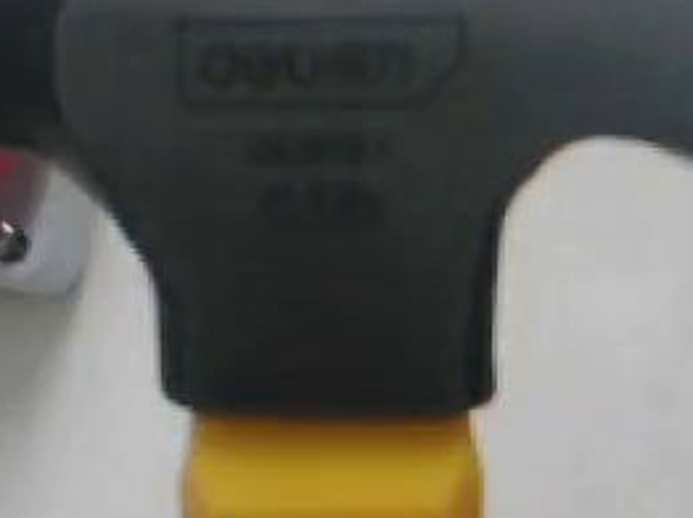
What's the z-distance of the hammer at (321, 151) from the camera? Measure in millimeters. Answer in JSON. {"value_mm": 88}
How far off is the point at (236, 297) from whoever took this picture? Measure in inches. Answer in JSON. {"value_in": 3.6}
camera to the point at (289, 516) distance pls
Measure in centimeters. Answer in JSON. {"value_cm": 9.6}
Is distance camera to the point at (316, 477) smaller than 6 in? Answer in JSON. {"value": true}
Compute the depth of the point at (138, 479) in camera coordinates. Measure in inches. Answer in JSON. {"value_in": 11.5}
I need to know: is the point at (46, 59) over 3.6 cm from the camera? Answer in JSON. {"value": true}
